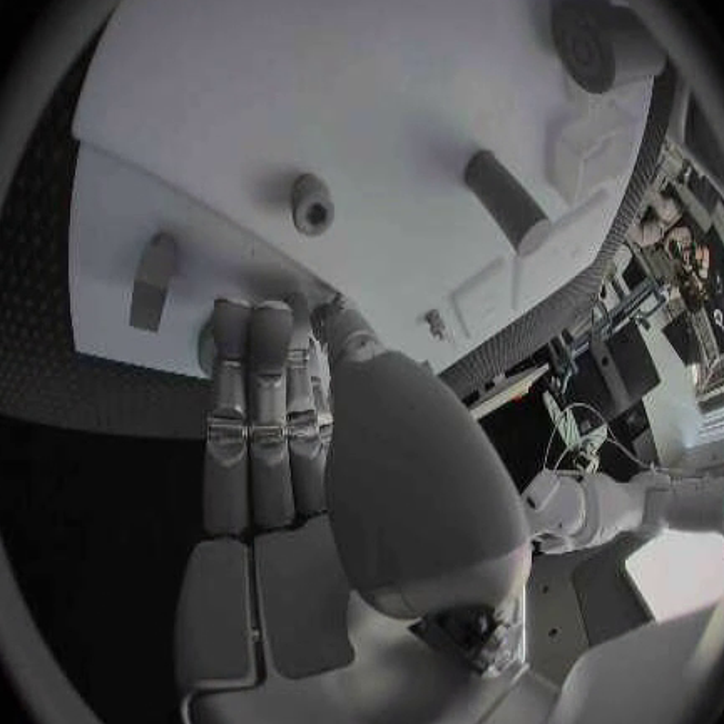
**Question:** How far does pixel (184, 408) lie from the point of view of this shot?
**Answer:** 16.6cm

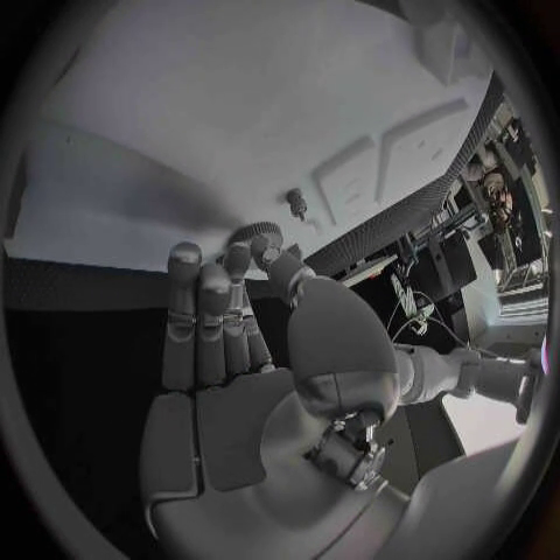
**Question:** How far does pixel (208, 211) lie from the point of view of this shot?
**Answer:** 10.4cm

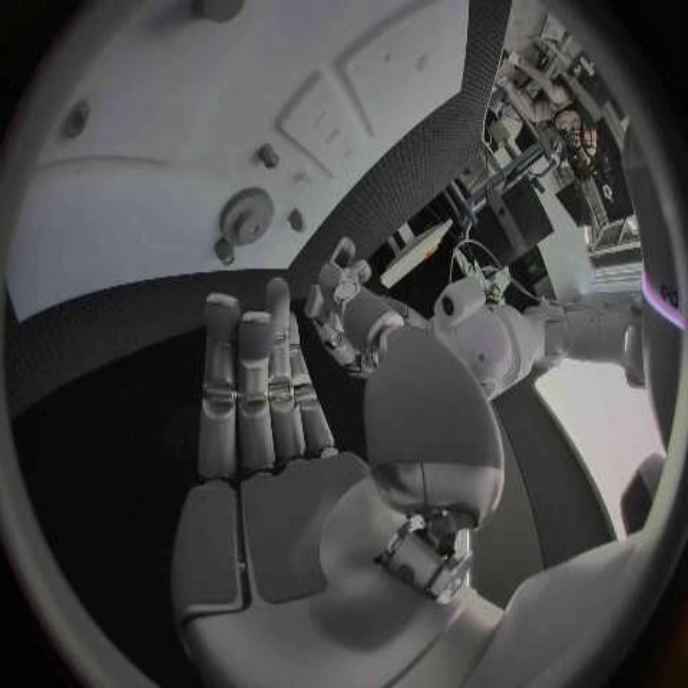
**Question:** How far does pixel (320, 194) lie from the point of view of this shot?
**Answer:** 23.1cm

